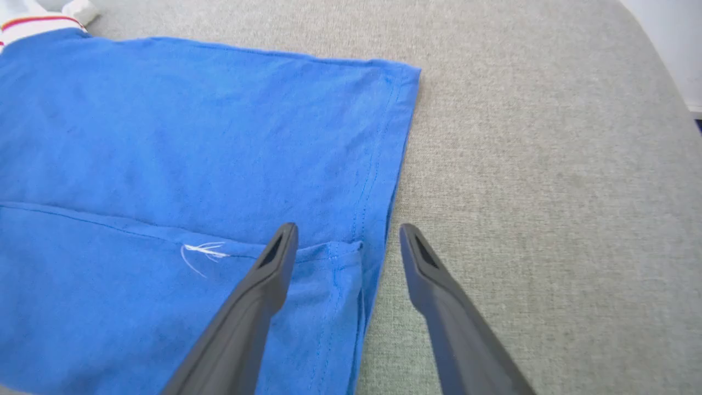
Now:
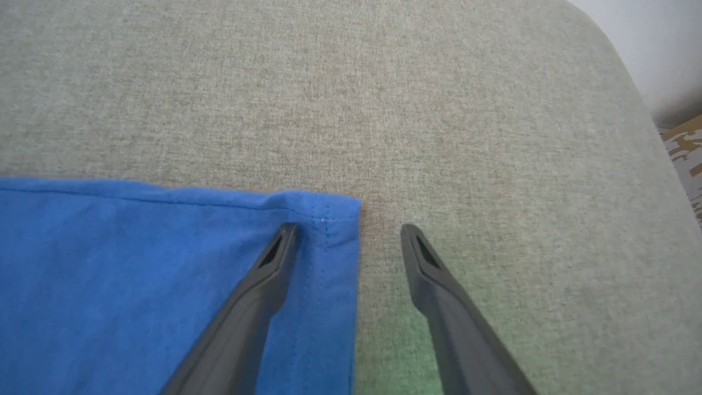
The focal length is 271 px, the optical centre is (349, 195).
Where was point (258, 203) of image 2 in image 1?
[355, 115]
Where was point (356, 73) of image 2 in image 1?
[412, 47]
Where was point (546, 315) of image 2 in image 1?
[541, 188]
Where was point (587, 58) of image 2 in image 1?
[600, 28]
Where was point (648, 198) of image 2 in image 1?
[645, 126]
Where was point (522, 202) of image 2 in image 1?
[528, 121]
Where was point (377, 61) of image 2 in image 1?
[426, 39]
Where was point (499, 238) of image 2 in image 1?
[508, 141]
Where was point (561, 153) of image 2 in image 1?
[564, 92]
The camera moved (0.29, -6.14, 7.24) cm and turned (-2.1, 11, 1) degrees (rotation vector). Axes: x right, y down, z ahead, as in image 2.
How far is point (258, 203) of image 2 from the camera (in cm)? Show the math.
Match in image 1: (355, 115)
Lens distortion: small
With the camera's turn undone = (355, 115) rotated by (2.1, -11, -1) degrees = (301, 103)
Shift in y = 103 − 203 = -100 px
Pixels from centre = 103 − 195 = -92 px
Depth = (focal length × move down − pixels from centre × move ahead) ÷ shift = (271 × (-6.14) − (-92) × 7.24) ÷ (-100) = (-1663.94 − (-666.08)) ÷ (-100) = -997.86 ÷ (-100) = 10.0 cm
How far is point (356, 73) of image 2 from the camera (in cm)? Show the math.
Match in image 1: (412, 47)
Lens distortion: small
With the camera's turn undone = (412, 47) rotated by (2.1, -11, -1) degrees = (357, 37)
Shift in y = 37 − 73 = -36 px
Pixels from centre = 37 − 195 = -158 px
Depth = (focal length × move down − pixels from centre × move ahead) ÷ shift = (271 × (-6.14) − (-158) × 7.24) ÷ (-36) = (-1663.94 − (-1143.92)) ÷ (-36) = -520.02 ÷ (-36) = 14.4 cm
